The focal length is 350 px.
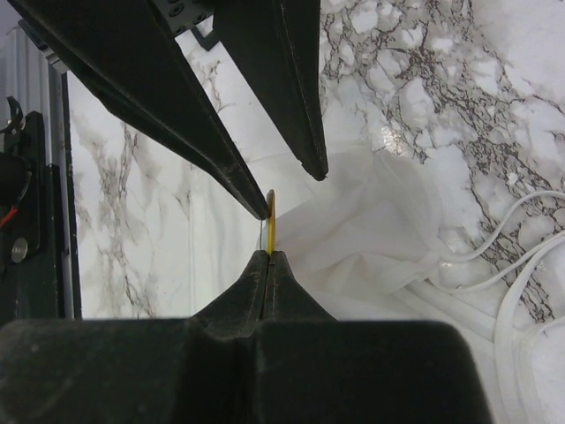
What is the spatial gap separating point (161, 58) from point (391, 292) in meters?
0.20

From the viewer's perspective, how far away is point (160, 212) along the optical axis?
0.34 m

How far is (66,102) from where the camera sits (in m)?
0.45

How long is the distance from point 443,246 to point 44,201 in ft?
1.45

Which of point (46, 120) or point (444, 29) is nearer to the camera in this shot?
point (444, 29)

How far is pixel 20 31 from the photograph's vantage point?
53.6 centimetres

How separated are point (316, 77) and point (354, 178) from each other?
15.4 cm

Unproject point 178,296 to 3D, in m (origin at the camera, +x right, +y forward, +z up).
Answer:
(-0.094, 0.306, -0.073)

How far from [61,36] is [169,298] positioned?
10.78 inches

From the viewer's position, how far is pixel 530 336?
7.75 inches

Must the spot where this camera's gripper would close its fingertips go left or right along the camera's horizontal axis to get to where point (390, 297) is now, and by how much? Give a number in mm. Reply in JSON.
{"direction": "right", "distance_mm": 77}

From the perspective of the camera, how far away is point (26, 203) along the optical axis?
1.379 ft

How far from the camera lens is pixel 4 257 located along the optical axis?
41.8 cm

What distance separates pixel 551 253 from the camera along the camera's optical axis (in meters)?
0.20

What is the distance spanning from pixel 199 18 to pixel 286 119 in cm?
5.3

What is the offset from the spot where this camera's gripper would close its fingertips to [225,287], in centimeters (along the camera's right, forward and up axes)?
(-4.3, 13.5, -4.1)

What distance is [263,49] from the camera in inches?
4.39

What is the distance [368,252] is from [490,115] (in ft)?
0.40

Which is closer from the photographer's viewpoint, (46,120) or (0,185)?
(0,185)

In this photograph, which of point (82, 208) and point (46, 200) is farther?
point (46, 200)

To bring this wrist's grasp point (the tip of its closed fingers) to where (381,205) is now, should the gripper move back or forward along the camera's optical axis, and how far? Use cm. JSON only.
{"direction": "forward", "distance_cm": 9.9}

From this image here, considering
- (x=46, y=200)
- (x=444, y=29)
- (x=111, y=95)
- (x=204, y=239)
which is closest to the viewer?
(x=111, y=95)

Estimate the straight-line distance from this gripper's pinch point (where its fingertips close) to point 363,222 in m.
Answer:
0.12

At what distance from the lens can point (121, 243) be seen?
0.35 m

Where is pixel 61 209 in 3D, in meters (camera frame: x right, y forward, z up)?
(-0.269, 0.413, 0.005)

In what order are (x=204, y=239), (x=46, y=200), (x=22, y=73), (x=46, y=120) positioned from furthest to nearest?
1. (x=22, y=73)
2. (x=46, y=120)
3. (x=46, y=200)
4. (x=204, y=239)

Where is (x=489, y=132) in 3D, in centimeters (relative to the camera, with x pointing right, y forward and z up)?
(13.6, 22.8, 5.4)
